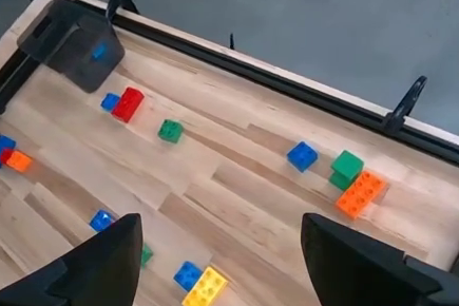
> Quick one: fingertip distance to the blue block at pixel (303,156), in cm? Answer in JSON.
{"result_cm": 42}
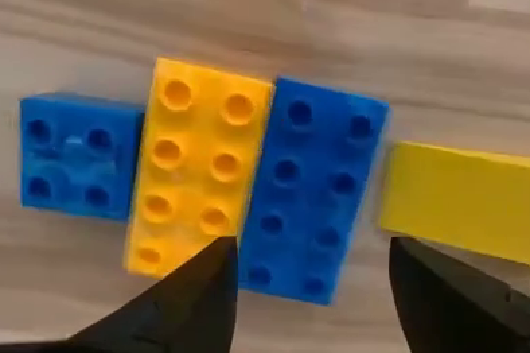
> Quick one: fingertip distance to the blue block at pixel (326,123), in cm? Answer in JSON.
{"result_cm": 3}
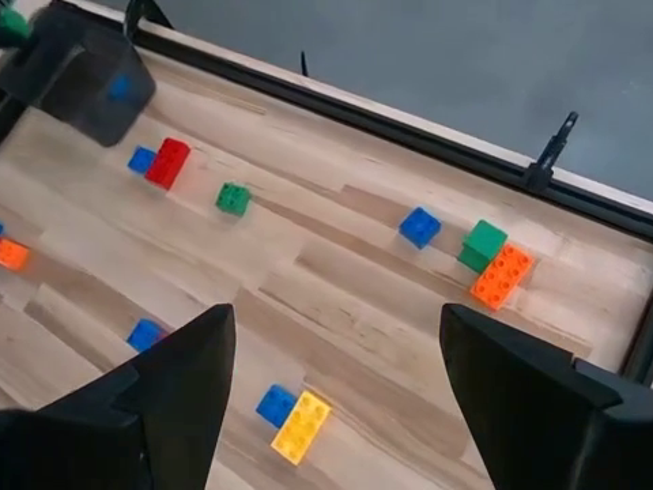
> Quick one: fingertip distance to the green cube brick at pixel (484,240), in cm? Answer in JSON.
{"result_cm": 35}
